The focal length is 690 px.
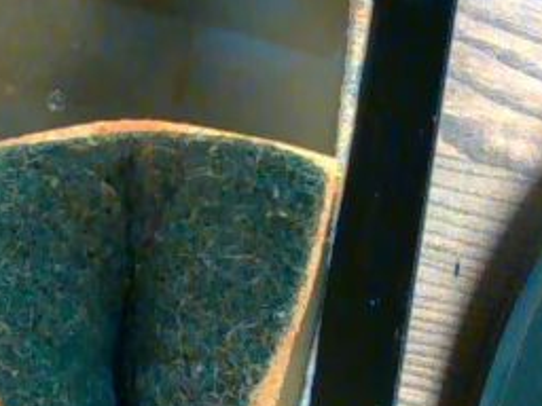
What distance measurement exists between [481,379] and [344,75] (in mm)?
100

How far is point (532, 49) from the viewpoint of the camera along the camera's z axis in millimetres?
257

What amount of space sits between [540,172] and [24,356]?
21.2cm

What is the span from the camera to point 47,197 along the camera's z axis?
0.086 m

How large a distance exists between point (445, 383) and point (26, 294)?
6.95 inches

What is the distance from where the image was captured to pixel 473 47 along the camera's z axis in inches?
9.81

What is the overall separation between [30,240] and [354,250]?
13.2 centimetres

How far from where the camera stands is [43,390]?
77 millimetres

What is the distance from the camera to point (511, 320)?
0.218 meters

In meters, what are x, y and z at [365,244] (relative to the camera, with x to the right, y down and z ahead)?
(0.025, 0.012, 0.201)

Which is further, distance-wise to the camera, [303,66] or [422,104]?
[303,66]

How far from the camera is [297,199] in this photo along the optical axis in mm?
91

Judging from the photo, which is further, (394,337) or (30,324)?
(394,337)

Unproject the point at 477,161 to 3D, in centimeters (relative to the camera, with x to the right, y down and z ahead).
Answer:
(6.5, -1.2, 24.4)

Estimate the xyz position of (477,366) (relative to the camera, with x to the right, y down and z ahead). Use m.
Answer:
(0.065, 0.053, 0.234)

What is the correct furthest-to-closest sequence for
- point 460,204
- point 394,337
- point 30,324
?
point 460,204, point 394,337, point 30,324

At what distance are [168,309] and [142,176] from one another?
1.9 cm

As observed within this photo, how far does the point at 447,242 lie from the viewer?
23.6cm

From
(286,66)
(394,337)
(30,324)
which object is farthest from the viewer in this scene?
(286,66)

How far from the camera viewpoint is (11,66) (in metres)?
0.188

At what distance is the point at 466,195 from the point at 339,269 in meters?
0.058

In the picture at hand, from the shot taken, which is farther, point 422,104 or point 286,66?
point 286,66

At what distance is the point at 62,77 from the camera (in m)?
0.193
